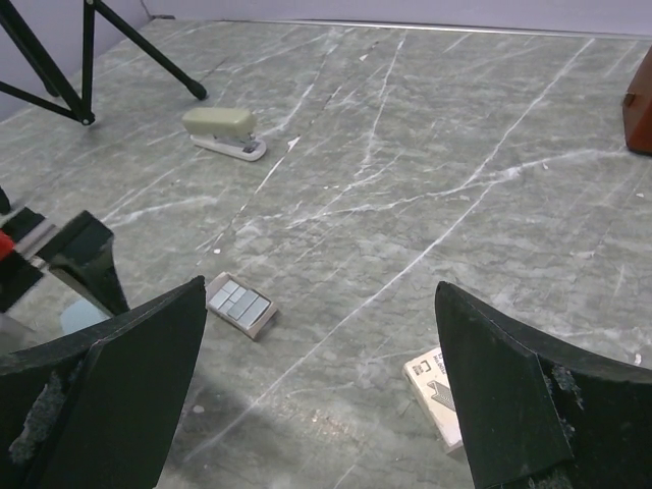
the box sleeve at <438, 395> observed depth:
9.5 inches
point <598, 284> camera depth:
11.3 inches
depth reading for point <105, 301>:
8.8 inches
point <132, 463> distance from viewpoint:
3.8 inches
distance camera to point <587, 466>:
2.5 inches
